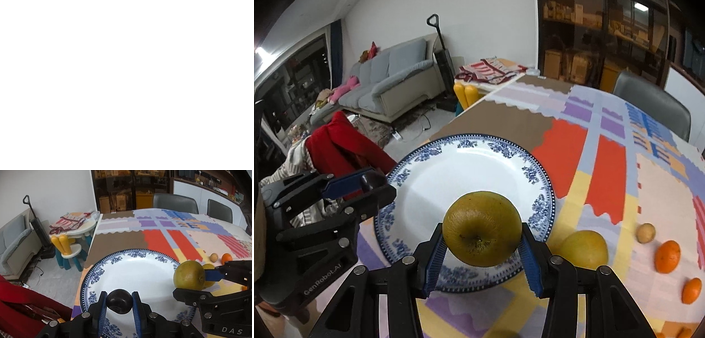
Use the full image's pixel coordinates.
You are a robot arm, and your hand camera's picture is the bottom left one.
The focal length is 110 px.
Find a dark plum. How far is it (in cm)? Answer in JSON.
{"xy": [119, 301], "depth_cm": 9.8}
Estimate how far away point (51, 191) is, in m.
1.052
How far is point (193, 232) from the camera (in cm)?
34.8
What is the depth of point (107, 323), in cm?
14.6
